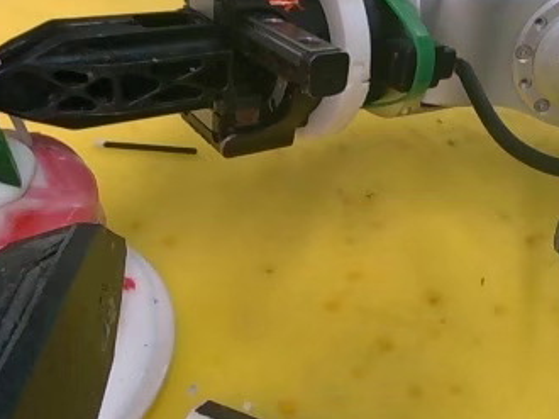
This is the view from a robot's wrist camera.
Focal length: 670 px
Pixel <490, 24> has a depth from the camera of 24.1 cm.
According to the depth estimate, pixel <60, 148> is 19.3 cm from the camera.
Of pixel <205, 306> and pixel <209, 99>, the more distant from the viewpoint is pixel <205, 306>.
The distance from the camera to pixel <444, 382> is 22.0 cm.
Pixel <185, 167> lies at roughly 31.0 cm from the camera.
